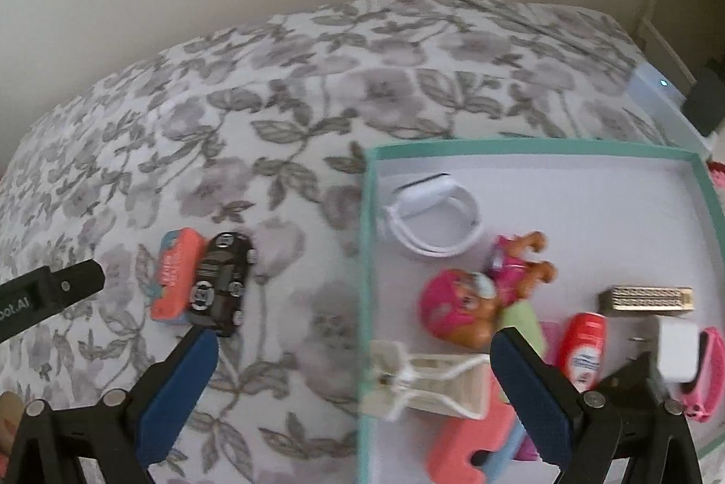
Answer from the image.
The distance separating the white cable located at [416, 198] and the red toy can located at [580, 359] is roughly 13 cm.
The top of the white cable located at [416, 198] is 4 cm above the table.
